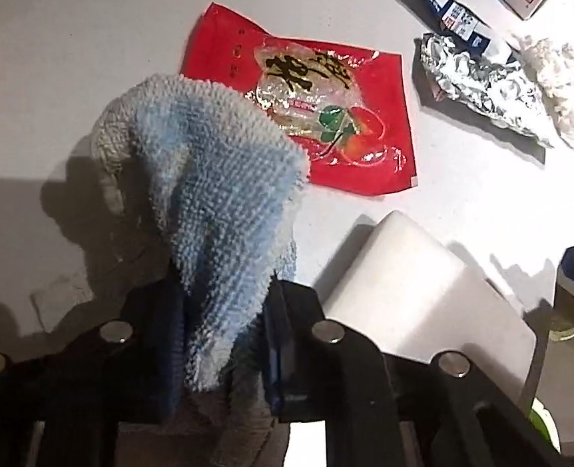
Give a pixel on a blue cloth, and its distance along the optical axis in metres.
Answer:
(206, 164), 0.098 metres

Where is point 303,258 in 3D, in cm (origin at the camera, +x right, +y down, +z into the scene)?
(0.7, 1.0, 16.8)

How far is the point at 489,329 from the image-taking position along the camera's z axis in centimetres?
16.0

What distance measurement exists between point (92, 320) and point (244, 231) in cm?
7.9

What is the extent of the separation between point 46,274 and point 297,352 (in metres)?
0.104

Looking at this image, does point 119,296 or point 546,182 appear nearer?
point 119,296

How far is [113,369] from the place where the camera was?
0.071 meters

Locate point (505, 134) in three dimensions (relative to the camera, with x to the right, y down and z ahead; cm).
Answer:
(14.9, -5.8, 24.1)

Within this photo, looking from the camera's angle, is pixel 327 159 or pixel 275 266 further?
pixel 327 159

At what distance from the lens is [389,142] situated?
19.5cm

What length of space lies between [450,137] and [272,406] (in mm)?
194

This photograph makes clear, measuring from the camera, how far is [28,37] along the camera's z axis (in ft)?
0.530

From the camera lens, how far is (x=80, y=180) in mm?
149

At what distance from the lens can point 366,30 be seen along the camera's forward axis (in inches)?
9.25

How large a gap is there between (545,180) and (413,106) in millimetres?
114

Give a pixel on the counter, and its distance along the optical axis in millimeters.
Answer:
(14,45), 158 millimeters

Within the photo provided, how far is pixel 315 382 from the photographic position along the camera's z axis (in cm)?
7.8

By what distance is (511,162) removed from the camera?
23.2cm

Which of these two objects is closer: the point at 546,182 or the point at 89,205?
the point at 89,205

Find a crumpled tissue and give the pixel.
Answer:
(560,84)
